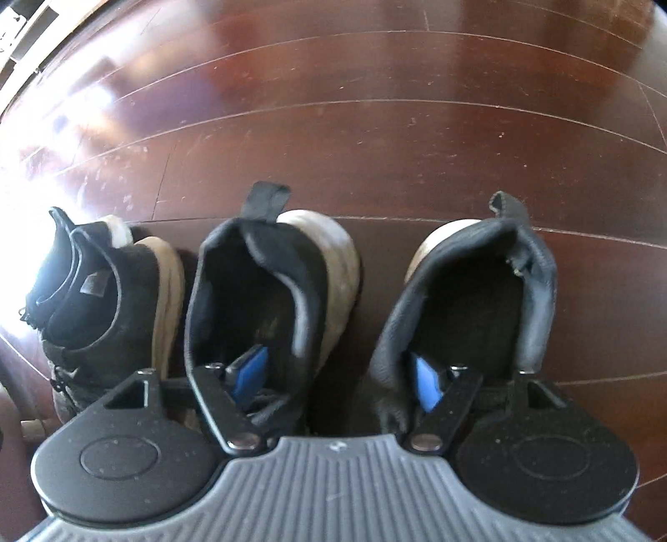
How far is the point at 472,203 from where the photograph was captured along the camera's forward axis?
273 mm

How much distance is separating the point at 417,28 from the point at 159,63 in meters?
0.539

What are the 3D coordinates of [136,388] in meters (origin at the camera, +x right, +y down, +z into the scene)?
(-0.058, 0.033, 0.073)

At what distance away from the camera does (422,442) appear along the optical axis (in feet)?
0.179

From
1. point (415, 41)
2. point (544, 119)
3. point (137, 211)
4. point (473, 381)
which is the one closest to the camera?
point (473, 381)

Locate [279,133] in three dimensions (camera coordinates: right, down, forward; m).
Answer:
(-0.064, -0.176, 0.342)

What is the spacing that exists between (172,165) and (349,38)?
31.9 cm

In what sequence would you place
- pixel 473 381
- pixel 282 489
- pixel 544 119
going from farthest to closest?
1. pixel 544 119
2. pixel 473 381
3. pixel 282 489

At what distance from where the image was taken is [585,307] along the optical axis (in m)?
0.227

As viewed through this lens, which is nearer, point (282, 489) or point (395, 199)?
point (282, 489)

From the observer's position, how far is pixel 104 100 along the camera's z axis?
52.0 centimetres

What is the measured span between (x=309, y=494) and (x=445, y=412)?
0.126 feet

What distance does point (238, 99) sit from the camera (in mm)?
374

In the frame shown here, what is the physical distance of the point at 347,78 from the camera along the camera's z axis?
334 mm

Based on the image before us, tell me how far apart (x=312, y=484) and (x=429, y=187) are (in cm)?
29.0

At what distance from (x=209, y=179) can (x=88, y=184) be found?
354 mm

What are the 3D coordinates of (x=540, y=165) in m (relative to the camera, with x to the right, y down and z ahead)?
(0.224, -0.121, 0.259)

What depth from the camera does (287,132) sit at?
33.9cm

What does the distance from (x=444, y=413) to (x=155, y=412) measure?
0.227 ft

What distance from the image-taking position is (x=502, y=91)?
0.281 metres

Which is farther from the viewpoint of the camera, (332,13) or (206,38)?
(206,38)

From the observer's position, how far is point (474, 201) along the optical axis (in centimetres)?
27.3

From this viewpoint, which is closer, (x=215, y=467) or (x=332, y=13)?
(x=215, y=467)
